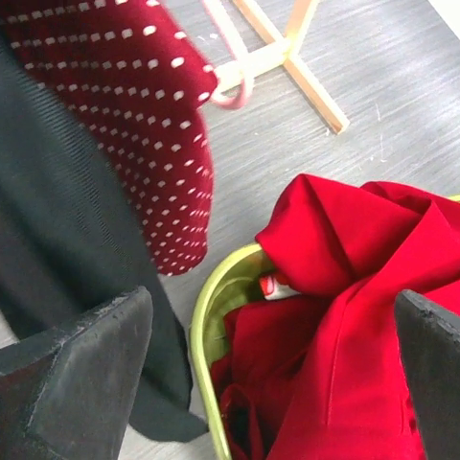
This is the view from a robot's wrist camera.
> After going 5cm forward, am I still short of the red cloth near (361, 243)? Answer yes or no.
Yes.
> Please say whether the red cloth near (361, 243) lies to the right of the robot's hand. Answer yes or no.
Yes.
